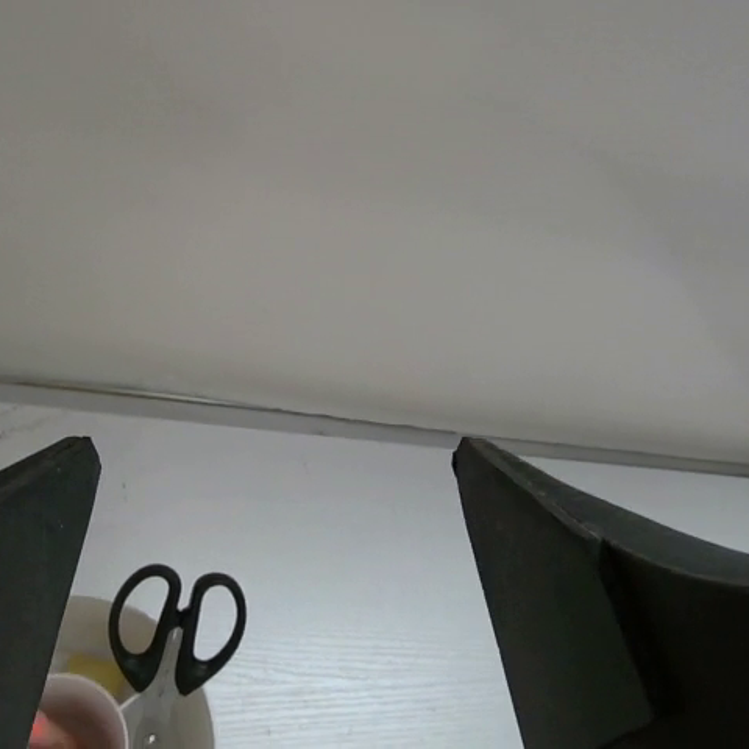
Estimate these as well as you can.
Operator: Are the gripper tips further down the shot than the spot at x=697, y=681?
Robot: No.
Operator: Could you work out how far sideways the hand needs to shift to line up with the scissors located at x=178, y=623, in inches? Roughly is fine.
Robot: Centering the tool tip on the scissors located at x=178, y=623 calls for a sideways translation of 2 in left.
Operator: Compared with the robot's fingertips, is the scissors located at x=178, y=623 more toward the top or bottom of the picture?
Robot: The scissors located at x=178, y=623 is closer to the bottom edge than the robot's fingertips.
